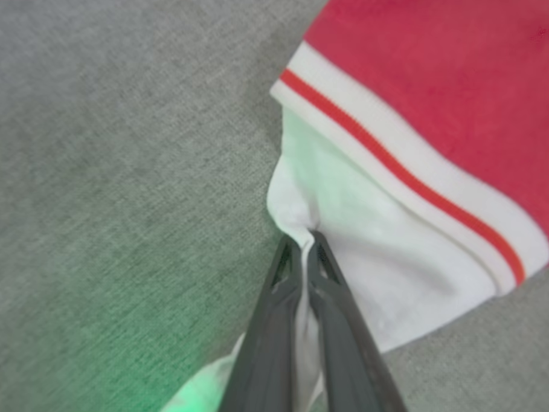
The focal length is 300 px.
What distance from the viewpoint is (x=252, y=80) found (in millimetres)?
113

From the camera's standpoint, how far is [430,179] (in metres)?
0.096

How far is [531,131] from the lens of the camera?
0.101m

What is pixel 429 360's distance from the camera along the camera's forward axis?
104mm

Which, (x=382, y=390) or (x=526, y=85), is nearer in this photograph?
(x=382, y=390)

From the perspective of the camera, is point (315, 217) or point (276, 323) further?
point (315, 217)

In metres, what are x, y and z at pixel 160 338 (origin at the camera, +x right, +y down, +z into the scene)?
(-0.038, 0.045, 0.106)

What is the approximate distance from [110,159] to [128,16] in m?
0.057

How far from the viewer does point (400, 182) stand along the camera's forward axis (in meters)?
0.096

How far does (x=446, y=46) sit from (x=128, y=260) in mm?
136

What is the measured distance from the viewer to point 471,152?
0.100 m

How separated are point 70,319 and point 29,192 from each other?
0.153 ft

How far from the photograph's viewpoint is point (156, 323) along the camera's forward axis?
0.107m

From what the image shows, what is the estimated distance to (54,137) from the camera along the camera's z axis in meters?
0.113

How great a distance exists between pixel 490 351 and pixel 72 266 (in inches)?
5.89

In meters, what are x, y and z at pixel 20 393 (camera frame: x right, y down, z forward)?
(-0.086, 0.063, 0.107)

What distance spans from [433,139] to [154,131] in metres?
0.100

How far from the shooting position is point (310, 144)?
102mm

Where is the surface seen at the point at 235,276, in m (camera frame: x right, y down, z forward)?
(-0.013, 0.025, 0.107)

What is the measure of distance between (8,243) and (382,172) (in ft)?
0.431
